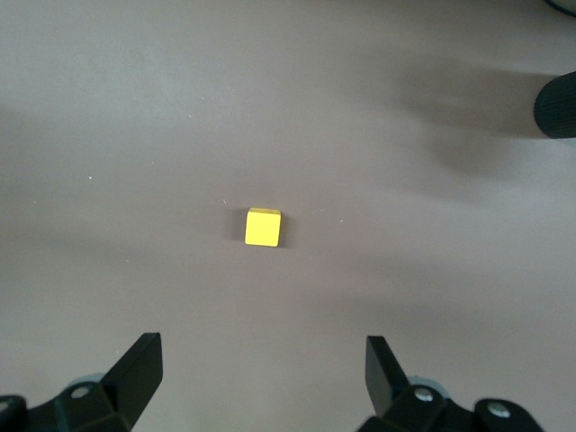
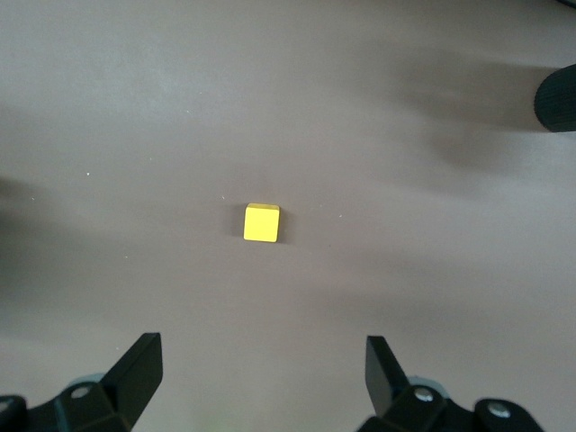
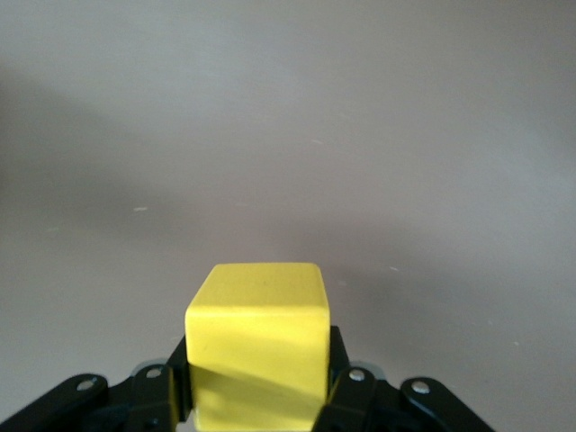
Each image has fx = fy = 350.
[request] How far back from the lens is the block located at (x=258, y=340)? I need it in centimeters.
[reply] 12.2
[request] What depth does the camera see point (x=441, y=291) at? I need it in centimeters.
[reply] 35.3
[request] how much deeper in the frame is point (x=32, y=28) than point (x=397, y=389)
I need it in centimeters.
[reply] 21.3
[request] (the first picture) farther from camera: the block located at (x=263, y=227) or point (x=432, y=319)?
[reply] point (x=432, y=319)
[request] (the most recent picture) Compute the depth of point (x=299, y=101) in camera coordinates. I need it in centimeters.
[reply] 32.3
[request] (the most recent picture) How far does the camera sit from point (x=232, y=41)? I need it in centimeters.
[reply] 31.6
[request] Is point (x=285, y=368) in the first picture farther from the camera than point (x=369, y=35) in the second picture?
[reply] yep
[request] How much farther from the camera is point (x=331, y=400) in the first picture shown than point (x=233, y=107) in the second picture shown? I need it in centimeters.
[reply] 9.3
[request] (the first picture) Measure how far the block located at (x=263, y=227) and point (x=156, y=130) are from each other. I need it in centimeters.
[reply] 22.9
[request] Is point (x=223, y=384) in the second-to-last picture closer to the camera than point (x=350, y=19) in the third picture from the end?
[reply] nope
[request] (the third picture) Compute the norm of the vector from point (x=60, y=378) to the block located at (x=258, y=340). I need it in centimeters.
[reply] 41.3
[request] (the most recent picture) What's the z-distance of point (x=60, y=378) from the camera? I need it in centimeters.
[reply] 40.6
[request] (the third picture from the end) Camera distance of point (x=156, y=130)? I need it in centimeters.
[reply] 54.7
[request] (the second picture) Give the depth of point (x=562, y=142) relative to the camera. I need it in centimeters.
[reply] 55.0
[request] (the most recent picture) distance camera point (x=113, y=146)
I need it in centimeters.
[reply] 34.4
